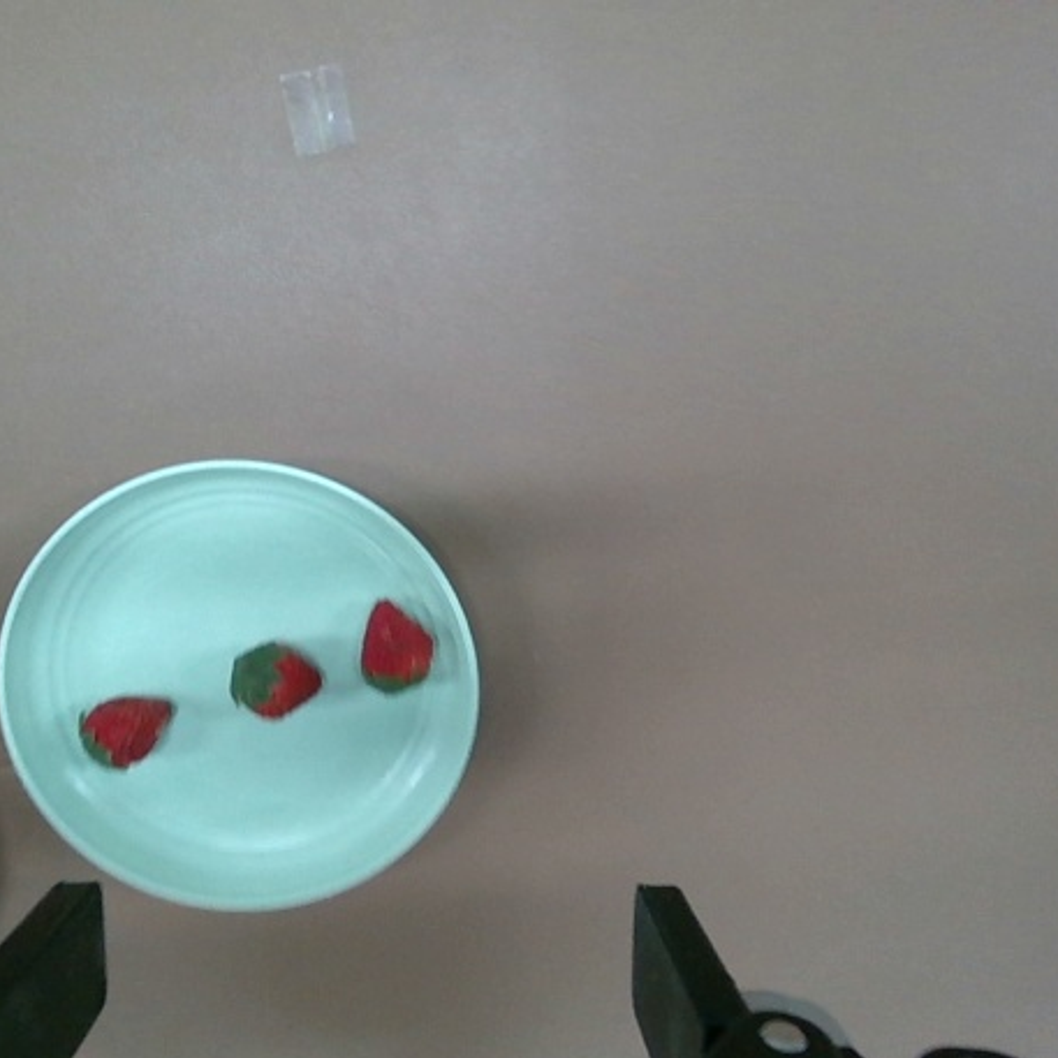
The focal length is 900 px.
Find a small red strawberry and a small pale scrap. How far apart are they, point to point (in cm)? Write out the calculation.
Small red strawberry: at (274, 677), depth: about 36.3 cm
Small pale scrap: at (316, 98), depth: about 34.5 cm
Difference across the image: about 22.7 cm
Depth difference = 36.3 - 34.5 = 1.8 cm
Distance = sqrt(difference across the image^2 + depth difference^2) = sqrt(22.7^2 + 1.8^2) = 22.8 cm
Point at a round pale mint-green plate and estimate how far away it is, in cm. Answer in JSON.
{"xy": [202, 561], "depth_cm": 38.0}
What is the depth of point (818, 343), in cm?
37.8
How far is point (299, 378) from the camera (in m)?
0.369
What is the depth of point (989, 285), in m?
0.376
